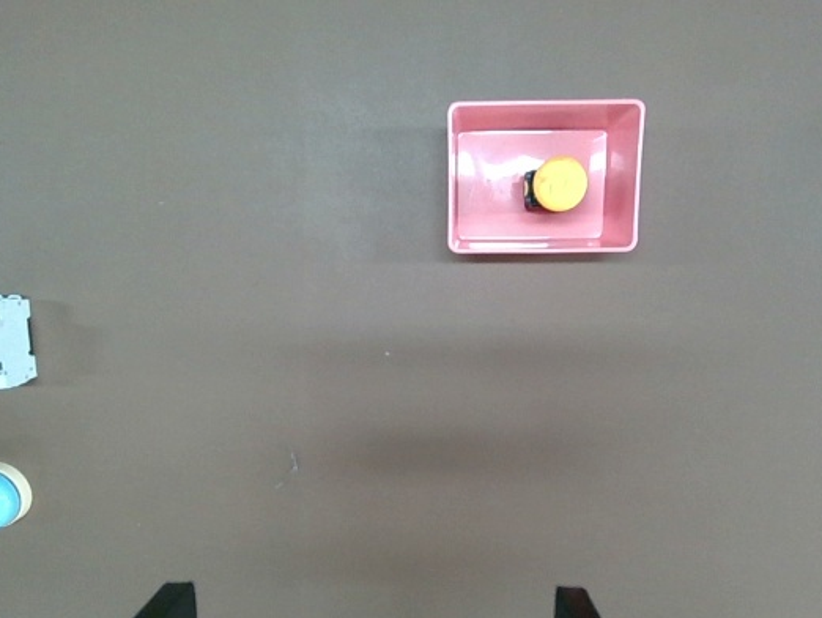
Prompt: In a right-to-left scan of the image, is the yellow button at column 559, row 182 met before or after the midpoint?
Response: before

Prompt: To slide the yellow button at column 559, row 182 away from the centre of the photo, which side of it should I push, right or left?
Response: left

